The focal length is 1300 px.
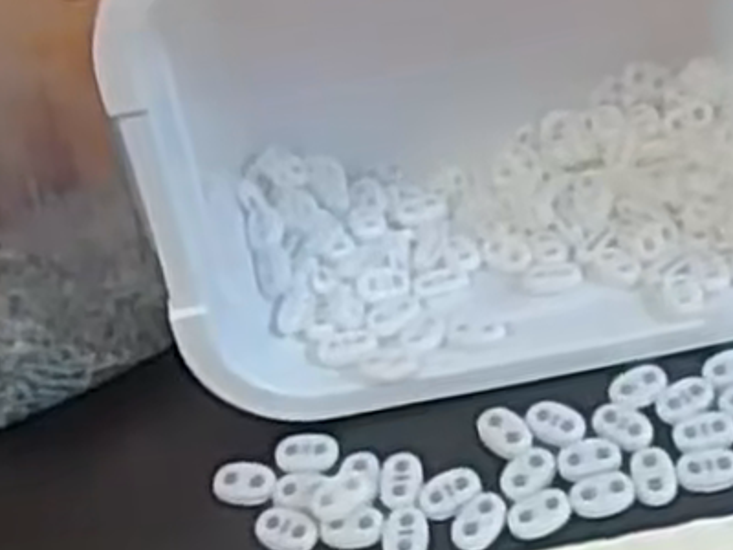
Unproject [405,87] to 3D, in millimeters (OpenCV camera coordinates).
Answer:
(17, -82, 567)

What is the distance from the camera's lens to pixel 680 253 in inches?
19.68

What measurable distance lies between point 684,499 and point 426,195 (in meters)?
0.187

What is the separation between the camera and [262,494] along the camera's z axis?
0.471 metres

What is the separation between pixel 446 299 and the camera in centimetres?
50.8

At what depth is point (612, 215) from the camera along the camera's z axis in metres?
0.519

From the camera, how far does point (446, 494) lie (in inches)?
18.01

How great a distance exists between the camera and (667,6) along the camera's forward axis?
54.6 centimetres

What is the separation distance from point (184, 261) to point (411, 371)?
9.3 cm

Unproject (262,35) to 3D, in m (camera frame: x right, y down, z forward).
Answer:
(-0.043, -0.100, 0.545)

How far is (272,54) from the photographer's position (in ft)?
1.800

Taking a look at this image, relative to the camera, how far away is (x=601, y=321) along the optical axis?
488 millimetres

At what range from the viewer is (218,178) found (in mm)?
549

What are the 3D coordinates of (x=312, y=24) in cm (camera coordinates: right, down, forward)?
(-2.2, -10.5, 55.0)

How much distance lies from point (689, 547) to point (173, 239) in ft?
0.656

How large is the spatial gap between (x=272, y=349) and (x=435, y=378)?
63 mm
